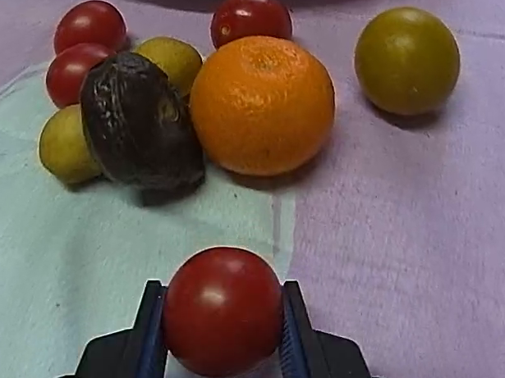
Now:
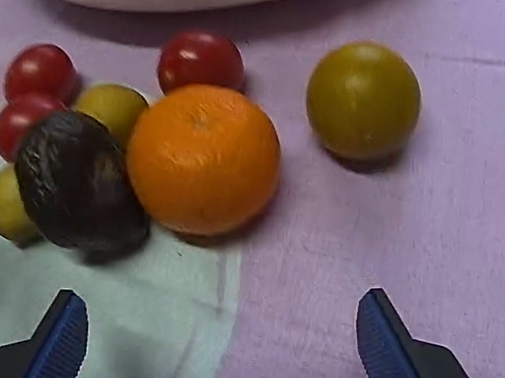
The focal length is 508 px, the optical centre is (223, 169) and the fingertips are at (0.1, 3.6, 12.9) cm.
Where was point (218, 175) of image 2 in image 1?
[284, 114]
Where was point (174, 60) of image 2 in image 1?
[229, 17]
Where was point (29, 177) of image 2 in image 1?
[98, 111]
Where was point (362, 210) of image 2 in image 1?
[408, 160]
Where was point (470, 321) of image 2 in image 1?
out of view
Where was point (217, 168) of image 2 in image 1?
[283, 107]
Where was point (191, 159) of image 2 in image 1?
[260, 97]
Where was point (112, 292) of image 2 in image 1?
[168, 233]
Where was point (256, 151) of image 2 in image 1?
[317, 95]
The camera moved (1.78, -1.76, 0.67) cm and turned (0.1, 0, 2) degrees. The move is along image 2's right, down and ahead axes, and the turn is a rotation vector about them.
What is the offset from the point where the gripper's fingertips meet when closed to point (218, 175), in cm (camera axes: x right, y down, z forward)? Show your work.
Same point in image 1: (284, 114)
Lens distortion: small
Corrected for the turn = (284, 114) rotated by (-0.1, 0, -2) degrees = (282, 113)
Disparity in x = 282 - 218 = 64 px
Pixels from centre = 282 - 223 = 59 px
Depth = (focal length · move right - pixels from centre · move ahead) / disparity = (508 · 1.78 - 59 · 0.67) / 64 = (904.24 - 39.53) / 64 = 864.71 / 64 = 13.5 cm
Right of the camera = (x - centre x) · depth / focal length = (218 - 223) · 13.5 / 508 = -0.1 cm
Down from the camera = (y - centre y) · depth / focal length = (175 - 169) · 13.5 / 508 = 0.2 cm
Offset = (right, down, depth) - fingertips = (-0.1, 0.2, 13.5) - (0.1, 3.6, 12.9) = (-0.2, -3.4, 0.6) cm
Is that point where the fingertips would close? no
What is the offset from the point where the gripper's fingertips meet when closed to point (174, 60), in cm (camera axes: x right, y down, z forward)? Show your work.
Same point in image 1: (229, 17)
Lens distortion: small
Corrected for the turn = (229, 17) rotated by (-0.1, 0, -2) degrees = (224, 18)
Disparity in x = 224 - 174 = 50 px
Pixels from centre = 224 - 223 = 1 px
Depth = (focal length · move right - pixels from centre · move ahead) / disparity = (508 · 1.78 - 1 · 0.67) / 50 = (904.24 - 0.67) / 50 = 903.57 / 50 = 18.1 cm
Right of the camera = (x - centre x) · depth / focal length = (174 - 223) · 18.1 / 508 = -1.7 cm
Down from the camera = (y - centre y) · depth / focal length = (60 - 169) · 18.1 / 508 = -3.9 cm
Offset = (right, down, depth) - fingertips = (-1.7, -3.9, 18.1) - (0.1, 3.6, 12.9) = (-1.8, -7.5, 5.2) cm
Is that point where the fingertips would close? no
